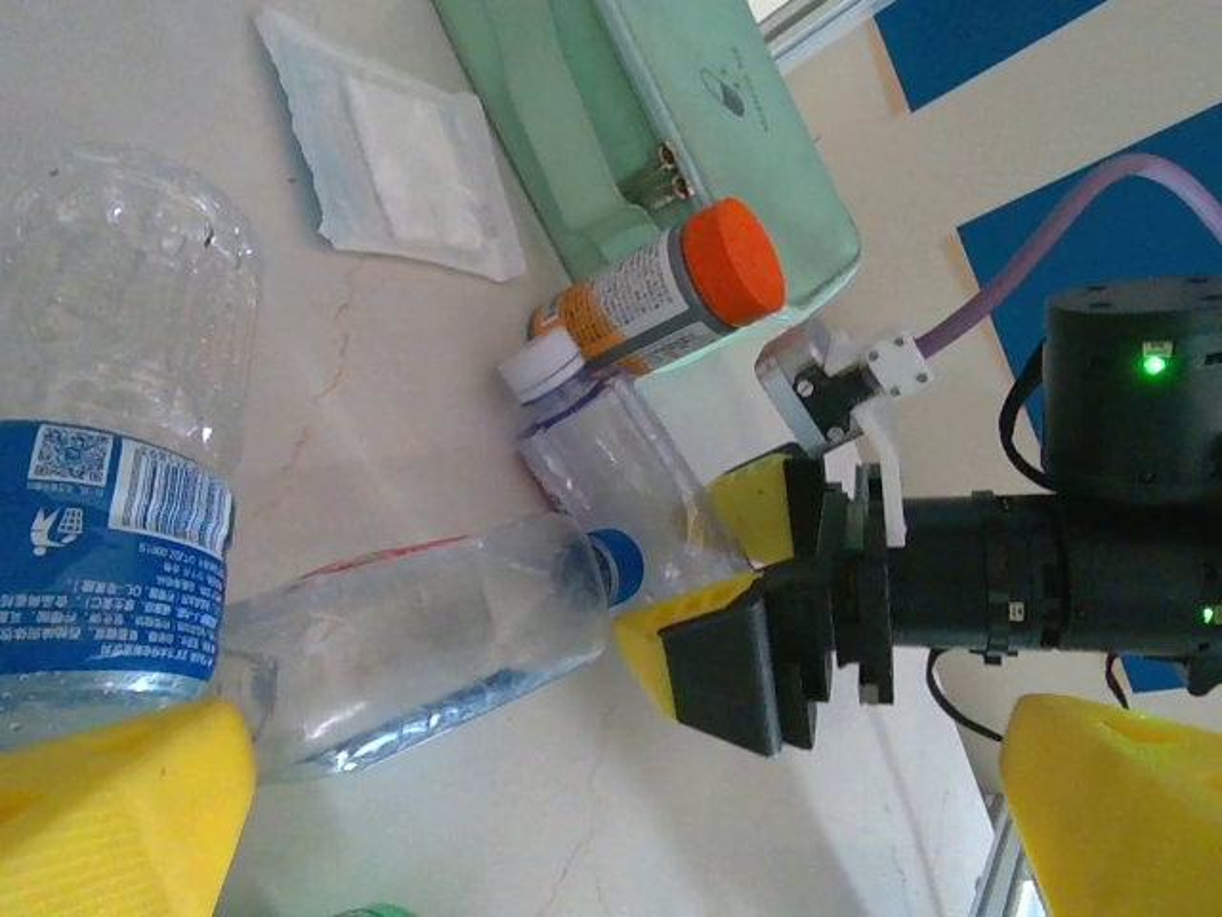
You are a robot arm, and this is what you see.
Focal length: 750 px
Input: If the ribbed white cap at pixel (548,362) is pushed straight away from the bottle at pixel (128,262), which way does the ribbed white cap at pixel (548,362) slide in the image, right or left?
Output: right
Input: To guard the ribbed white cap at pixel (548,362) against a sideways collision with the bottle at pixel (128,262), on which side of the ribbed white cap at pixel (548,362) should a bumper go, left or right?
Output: left
